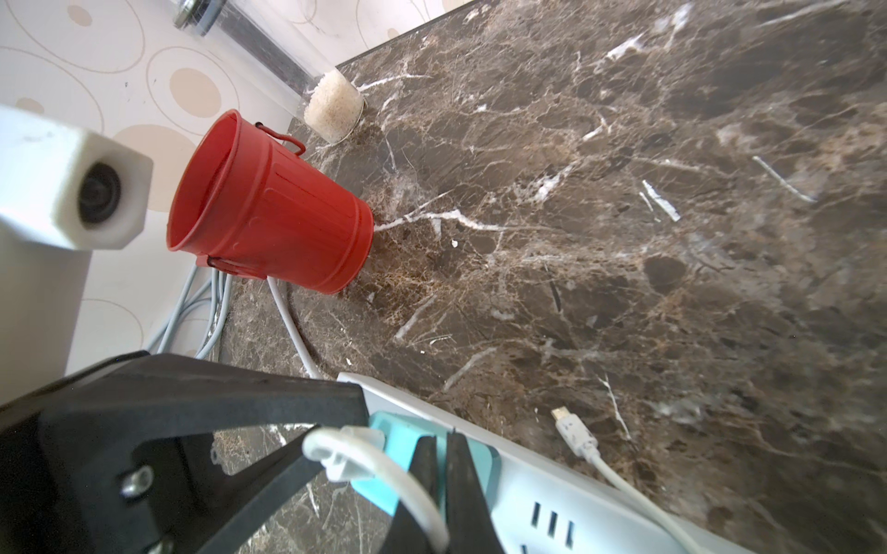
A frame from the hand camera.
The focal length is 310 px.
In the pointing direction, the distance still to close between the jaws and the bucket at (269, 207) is 13.8 cm.
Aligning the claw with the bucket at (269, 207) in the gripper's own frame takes 11.6 cm to the left and 3.4 cm up.
